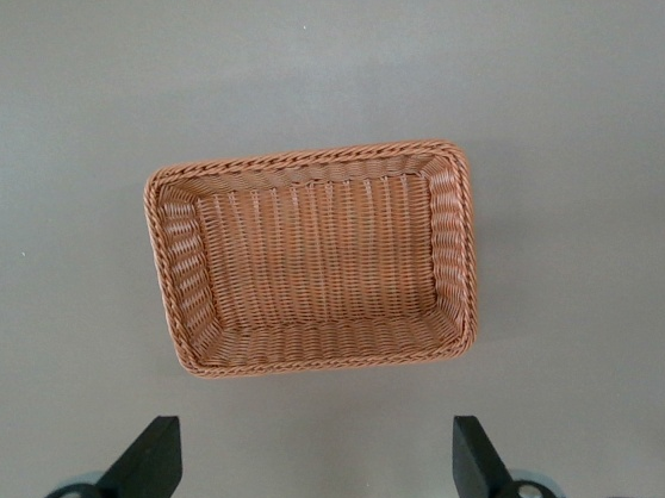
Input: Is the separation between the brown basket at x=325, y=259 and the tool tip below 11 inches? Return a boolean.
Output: False
